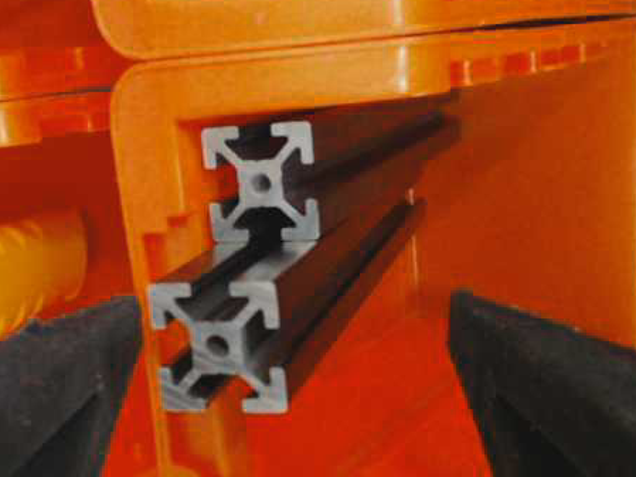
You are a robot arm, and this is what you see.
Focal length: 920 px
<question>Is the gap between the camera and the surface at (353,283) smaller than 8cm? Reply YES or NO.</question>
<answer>NO.</answer>
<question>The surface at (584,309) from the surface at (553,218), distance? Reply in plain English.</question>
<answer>Around 2.8cm.</answer>
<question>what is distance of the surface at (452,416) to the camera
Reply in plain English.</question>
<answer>It's roughly 23.2cm from the lens.</answer>
